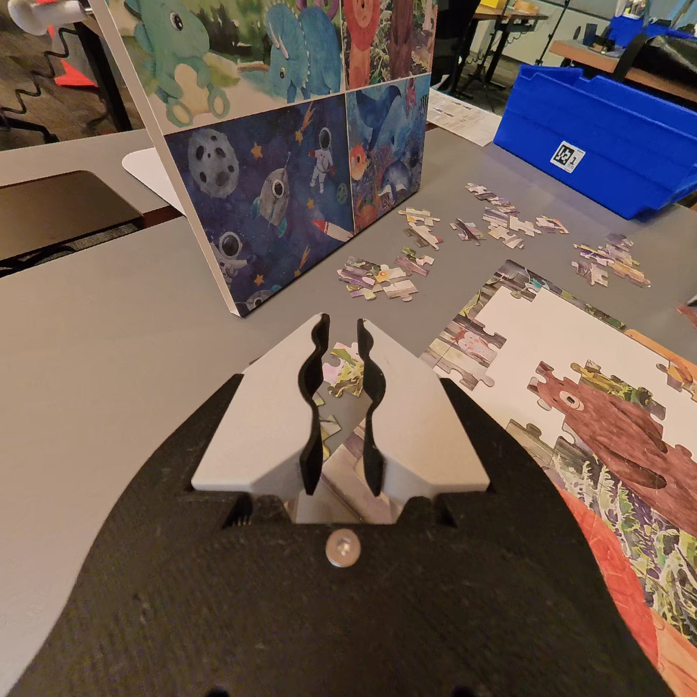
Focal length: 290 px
What's the depth of the spot at (394, 366) in this frame?
Somewhere near 10.0 cm.

What's the depth of the spot at (405, 617) in this frame?
Somewhere near 4.3 cm.

What's the depth of the spot at (215, 166) in this frame?
Somewhere near 16.1 cm.

What's the depth of the spot at (678, 648) in this frame?
Somewhere near 14.3 cm.

What's the depth of the spot at (631, 426) in this frame?
Somewhere near 21.6 cm.

What's the depth of the spot at (214, 483) in this frame?
Somewhere near 6.4 cm.

Determine whether the spot at (100, 168) is positioned at a distance of less than 48 cm from the camera.
yes

Distance from the spot at (678, 648) to the spot at (394, 366)?
Close to 20.7 cm.

